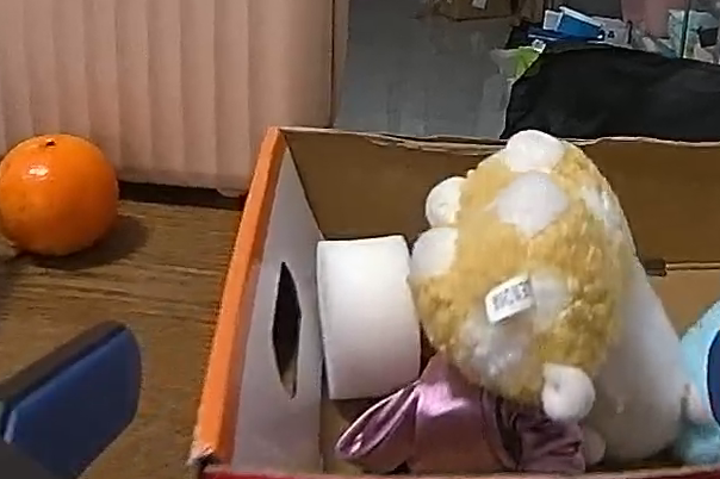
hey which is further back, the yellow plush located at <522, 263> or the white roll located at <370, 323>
the white roll
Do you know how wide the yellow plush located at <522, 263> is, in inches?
about 2.2 in
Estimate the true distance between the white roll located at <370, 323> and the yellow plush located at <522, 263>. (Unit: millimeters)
about 93 mm
